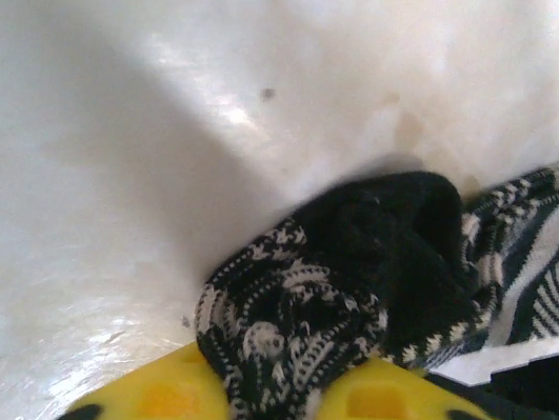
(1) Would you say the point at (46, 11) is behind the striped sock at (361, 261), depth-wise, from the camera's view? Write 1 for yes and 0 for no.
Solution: 0
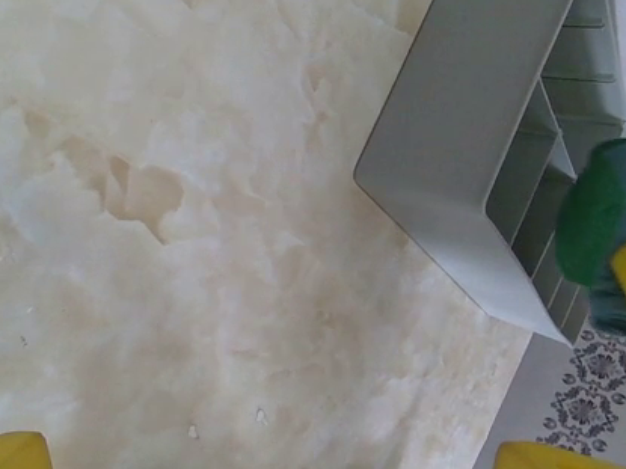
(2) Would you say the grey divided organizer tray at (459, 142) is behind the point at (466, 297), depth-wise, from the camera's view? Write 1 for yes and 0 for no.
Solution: 0
